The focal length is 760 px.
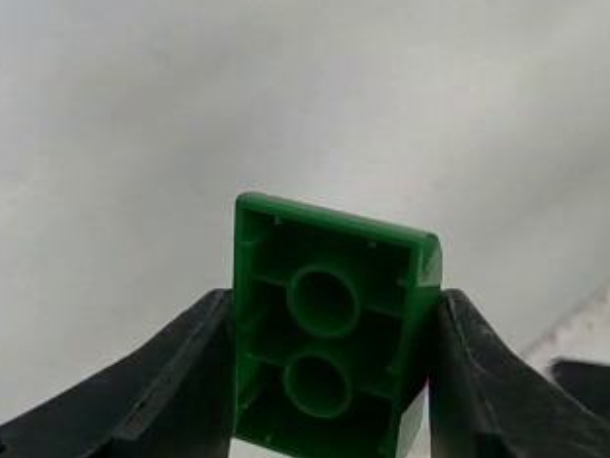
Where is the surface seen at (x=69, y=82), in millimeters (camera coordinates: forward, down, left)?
(242, -46, 73)

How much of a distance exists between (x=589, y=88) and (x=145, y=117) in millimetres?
226

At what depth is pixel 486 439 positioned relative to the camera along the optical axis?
0.254 ft

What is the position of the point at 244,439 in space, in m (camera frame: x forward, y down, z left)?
(0.146, 0.040, 0.011)

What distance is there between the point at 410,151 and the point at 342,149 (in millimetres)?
36

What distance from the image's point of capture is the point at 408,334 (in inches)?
5.15

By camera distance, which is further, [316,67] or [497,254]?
[497,254]

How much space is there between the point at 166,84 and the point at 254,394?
0.14m

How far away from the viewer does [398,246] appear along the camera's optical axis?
0.13 metres

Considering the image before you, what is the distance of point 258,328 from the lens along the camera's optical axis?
14.4cm

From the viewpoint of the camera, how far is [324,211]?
13.9 cm

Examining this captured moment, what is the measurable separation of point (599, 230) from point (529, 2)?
15.8cm

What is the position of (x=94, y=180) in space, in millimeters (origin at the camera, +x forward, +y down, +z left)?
(260, -16, 70)

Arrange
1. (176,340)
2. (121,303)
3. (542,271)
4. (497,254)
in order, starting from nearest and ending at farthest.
1. (176,340)
2. (121,303)
3. (497,254)
4. (542,271)

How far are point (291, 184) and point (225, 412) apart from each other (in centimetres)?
18.2

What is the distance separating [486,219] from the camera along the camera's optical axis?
37.0cm

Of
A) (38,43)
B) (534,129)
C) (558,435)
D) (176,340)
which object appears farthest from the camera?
(534,129)

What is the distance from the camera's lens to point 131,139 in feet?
0.85

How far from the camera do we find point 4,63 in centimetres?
23.0

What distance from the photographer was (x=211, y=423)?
0.12 meters

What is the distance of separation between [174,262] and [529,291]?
215mm

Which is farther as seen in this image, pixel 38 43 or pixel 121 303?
pixel 121 303

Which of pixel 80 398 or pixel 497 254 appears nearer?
pixel 80 398
